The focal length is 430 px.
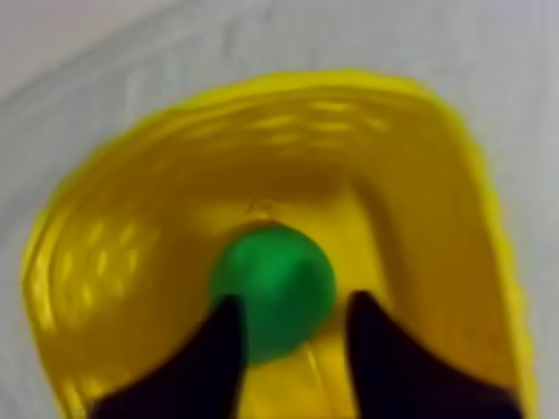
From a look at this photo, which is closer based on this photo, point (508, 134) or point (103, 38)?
point (508, 134)

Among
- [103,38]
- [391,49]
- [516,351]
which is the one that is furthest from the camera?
[103,38]

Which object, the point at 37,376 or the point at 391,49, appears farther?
the point at 37,376

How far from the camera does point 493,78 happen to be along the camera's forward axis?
24.6 cm

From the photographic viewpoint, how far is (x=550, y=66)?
0.237m

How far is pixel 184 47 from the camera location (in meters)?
0.288

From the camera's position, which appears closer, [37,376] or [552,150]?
[552,150]

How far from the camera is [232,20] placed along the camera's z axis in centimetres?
28.2

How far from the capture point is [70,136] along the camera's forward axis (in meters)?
0.299

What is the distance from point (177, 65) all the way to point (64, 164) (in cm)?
11.4

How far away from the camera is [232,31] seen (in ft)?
0.925

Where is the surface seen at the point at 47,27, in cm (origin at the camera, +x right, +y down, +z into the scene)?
(-16.9, -13.2, 25.9)

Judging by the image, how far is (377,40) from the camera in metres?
0.263

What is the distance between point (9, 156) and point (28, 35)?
0.107 metres

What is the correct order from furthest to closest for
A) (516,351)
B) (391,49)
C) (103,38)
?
(103,38) > (391,49) > (516,351)

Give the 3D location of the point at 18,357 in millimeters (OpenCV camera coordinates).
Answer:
(-221, 124, 300)

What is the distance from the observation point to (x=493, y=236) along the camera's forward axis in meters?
0.241

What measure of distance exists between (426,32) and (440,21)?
14 mm

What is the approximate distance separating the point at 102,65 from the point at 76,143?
0.063 metres

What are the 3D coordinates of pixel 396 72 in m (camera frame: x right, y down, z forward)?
(0.075, -0.088, 0.260)

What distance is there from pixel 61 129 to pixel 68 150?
0.019m

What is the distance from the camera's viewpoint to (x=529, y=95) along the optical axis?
24.0cm

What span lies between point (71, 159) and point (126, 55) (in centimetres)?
8.9
